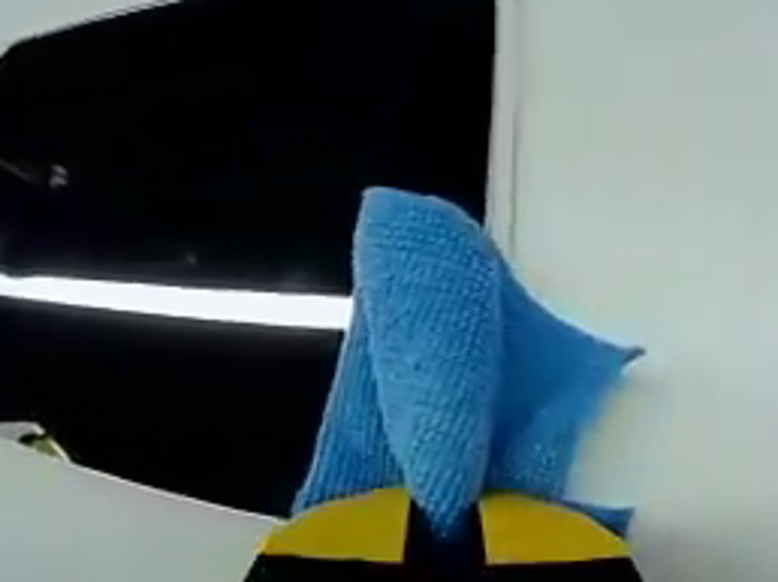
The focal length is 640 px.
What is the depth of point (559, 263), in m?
0.146
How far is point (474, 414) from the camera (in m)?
0.107
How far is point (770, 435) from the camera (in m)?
0.118
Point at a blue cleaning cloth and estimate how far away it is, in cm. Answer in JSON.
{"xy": [465, 393], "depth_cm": 10.8}
